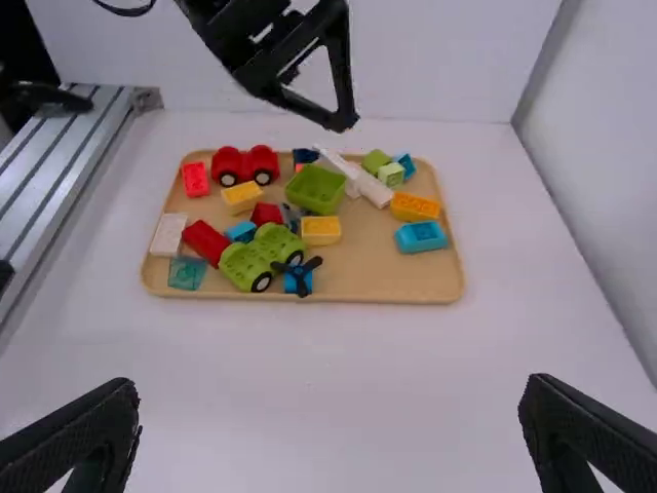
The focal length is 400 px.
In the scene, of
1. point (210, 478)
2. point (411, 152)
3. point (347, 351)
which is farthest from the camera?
point (411, 152)

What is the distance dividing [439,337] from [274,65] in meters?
0.338

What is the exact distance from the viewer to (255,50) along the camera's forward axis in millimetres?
210

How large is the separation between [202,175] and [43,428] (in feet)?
1.763

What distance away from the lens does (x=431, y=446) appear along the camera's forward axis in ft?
1.202

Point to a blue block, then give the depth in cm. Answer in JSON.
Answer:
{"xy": [421, 236], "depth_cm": 50.5}

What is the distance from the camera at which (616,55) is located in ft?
1.726

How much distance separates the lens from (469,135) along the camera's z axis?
71.1cm

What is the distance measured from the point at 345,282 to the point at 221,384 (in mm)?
177

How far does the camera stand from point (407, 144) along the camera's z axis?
0.680 metres

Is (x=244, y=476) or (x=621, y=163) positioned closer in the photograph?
(x=244, y=476)

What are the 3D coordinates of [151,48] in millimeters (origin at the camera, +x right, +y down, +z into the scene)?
(-281, -319, 628)

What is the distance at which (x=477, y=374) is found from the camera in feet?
1.363

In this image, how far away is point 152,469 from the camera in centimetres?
33.9

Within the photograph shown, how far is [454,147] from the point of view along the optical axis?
681 millimetres

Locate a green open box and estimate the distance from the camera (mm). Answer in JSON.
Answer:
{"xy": [315, 189], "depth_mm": 545}

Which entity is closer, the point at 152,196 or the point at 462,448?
the point at 462,448

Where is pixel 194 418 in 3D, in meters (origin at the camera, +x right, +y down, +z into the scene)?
(-0.125, 0.154, 0.369)

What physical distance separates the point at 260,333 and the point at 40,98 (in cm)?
51.1
